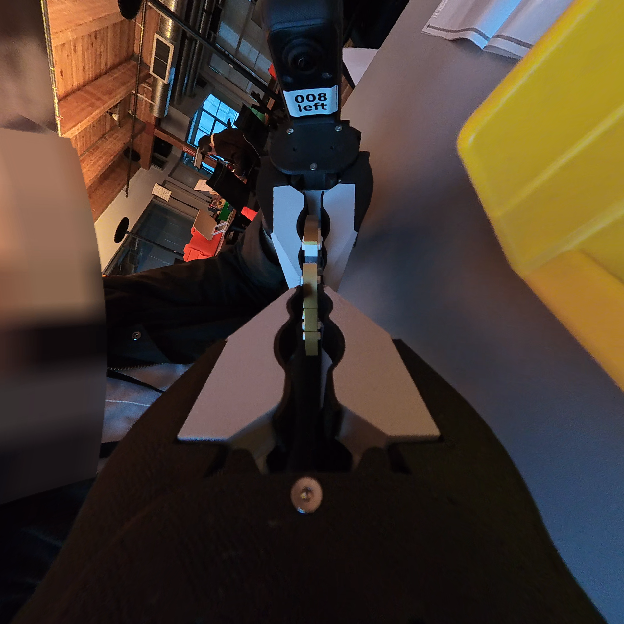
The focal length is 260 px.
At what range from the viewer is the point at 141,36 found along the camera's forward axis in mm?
4837

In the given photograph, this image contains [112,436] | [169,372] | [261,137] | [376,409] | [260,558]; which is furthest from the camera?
[261,137]

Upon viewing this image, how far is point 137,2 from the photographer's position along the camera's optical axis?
194.1 centimetres

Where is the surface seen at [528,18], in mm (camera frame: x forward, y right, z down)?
(193, 159, -217)

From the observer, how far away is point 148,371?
13.84 inches

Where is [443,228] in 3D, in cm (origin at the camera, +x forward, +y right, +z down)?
(19.9, 9.9, -6.3)

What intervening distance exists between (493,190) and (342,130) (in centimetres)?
18.1

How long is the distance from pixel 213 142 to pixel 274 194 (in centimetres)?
329.9

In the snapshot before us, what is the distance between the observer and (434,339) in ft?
0.57

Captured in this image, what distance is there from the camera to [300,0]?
13.5 centimetres

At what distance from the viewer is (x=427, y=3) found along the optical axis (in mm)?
371

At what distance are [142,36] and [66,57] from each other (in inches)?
59.88

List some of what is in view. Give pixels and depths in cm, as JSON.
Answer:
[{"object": "yellow bin", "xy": [556, 159], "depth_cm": 6.8}]

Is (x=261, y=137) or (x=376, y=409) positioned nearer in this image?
(x=376, y=409)

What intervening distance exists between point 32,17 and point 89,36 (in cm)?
289.0

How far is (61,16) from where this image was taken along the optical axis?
10.347 ft

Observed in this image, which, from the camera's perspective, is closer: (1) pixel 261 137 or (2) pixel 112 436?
(2) pixel 112 436

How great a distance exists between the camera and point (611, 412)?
9.8 centimetres
